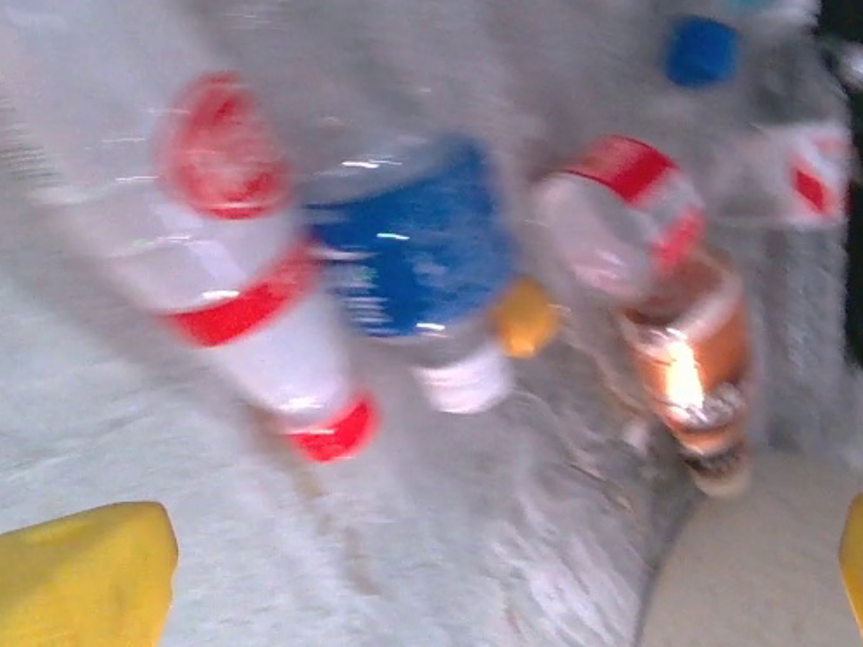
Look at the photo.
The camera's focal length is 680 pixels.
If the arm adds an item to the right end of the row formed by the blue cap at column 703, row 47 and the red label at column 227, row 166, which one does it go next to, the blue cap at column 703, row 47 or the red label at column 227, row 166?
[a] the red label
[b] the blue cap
b
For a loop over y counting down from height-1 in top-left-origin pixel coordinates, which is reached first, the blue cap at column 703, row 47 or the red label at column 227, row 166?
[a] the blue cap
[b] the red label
b
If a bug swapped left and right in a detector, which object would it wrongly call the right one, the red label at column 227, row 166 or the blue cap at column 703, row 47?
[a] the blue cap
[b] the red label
b
